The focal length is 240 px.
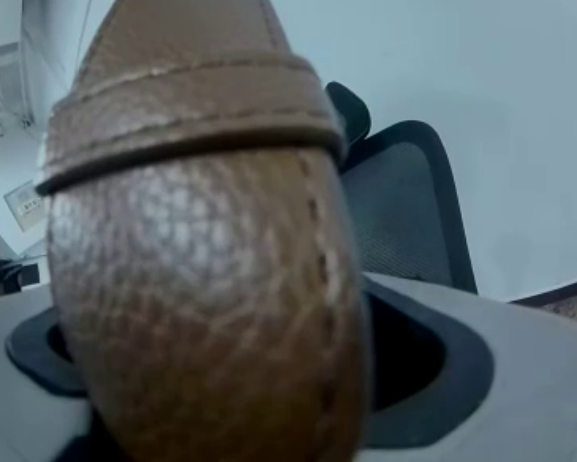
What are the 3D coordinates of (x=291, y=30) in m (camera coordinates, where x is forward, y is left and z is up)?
(0.499, -0.036, 0.523)

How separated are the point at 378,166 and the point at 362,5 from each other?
38.6 cm

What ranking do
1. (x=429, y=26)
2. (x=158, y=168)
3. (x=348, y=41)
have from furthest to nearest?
(x=348, y=41), (x=429, y=26), (x=158, y=168)

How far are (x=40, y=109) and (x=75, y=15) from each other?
2.065 m

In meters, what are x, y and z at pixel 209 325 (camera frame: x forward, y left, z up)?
(0.051, 0.016, -0.021)

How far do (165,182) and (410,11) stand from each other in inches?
25.79

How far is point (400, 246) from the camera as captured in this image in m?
0.490

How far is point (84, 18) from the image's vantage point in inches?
25.84

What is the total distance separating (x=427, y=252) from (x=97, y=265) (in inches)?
20.68

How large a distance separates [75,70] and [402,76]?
1996mm

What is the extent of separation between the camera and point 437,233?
1.502ft

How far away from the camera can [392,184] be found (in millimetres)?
496

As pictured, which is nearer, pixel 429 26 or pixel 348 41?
pixel 429 26

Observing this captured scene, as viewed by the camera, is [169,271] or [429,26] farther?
[429,26]

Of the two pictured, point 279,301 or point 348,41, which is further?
point 348,41

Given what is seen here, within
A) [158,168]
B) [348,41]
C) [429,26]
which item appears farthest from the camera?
[348,41]

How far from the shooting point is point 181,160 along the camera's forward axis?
1.83 inches

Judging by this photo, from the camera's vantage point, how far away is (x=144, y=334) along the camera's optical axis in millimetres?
49

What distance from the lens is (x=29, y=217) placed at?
1987mm

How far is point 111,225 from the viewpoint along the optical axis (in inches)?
1.81

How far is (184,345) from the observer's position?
50 mm

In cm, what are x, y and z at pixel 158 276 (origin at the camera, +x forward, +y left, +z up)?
(4.8, 2.7, -1.1)
